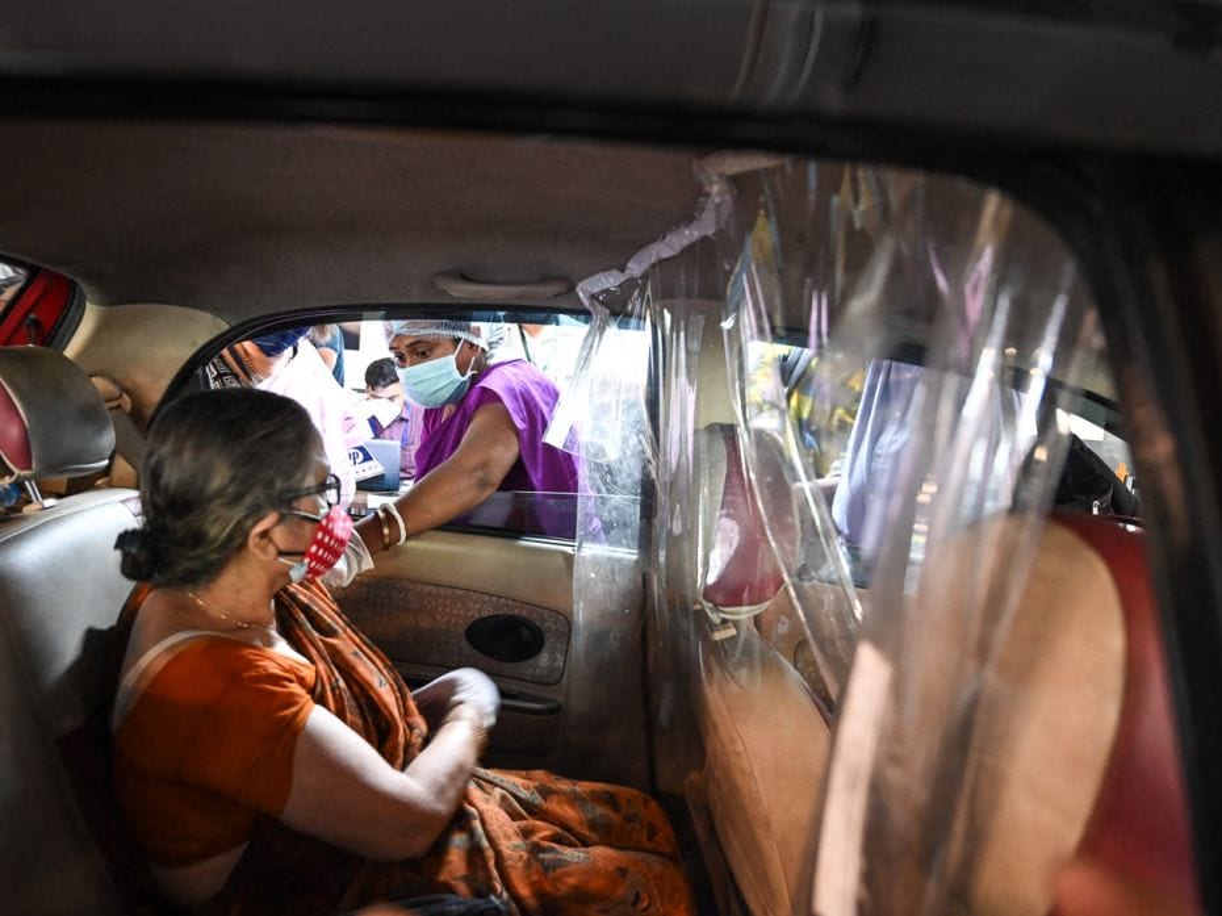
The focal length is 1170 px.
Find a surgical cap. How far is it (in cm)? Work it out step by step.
Position in the image: (435, 330)
Endpoints: (386, 326), (486, 339)
Apparent size = sqrt((486 - 386)^2 + (339 - 326)^2) = 101 px
Real size: about 19.4 cm
Depth = focal length * real size / apparent size = 1170 * 19.4 / 101 = 224.7 cm
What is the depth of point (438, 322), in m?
2.217
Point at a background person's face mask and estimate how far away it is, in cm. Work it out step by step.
Position in the image: (435, 381)
Endpoints: (401, 381), (469, 380)
Apparent size = sqrt((469 - 401)^2 + (381 - 380)^2) = 68 px
Real size: about 13.4 cm
Depth = focal length * real size / apparent size = 1170 * 13.4 / 68 = 230.6 cm
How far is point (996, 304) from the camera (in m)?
0.991
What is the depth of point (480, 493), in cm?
217.6
